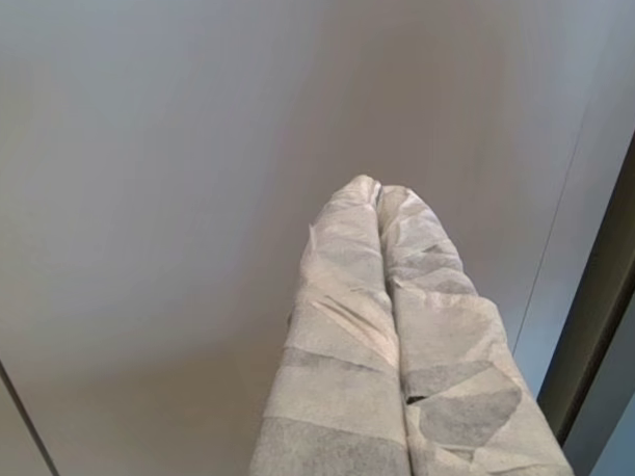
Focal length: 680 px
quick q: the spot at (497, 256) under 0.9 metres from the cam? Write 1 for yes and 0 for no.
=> 1
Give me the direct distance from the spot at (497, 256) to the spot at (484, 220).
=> ~0.058 metres
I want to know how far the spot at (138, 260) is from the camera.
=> ~0.437 metres
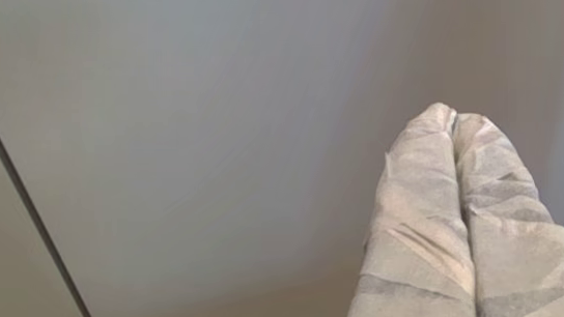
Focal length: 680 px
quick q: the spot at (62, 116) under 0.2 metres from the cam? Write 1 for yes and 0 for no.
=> 0
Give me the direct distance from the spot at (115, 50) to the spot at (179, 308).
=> ~0.215 metres
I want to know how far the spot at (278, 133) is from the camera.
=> ~0.439 metres
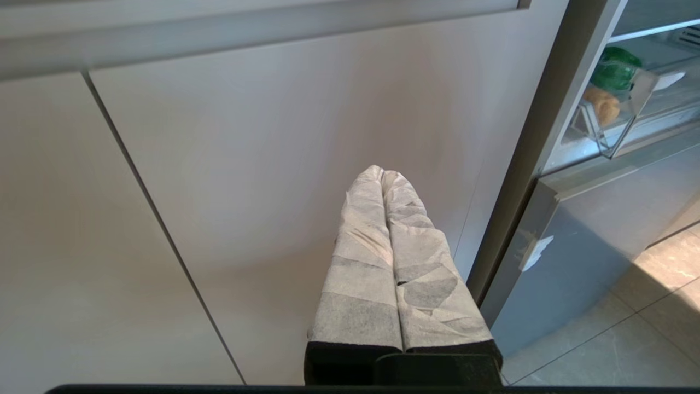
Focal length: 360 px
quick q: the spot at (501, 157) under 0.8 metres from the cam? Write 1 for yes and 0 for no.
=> 1
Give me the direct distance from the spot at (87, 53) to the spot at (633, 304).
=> ~1.723 metres
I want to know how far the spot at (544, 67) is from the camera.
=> ~0.547 metres
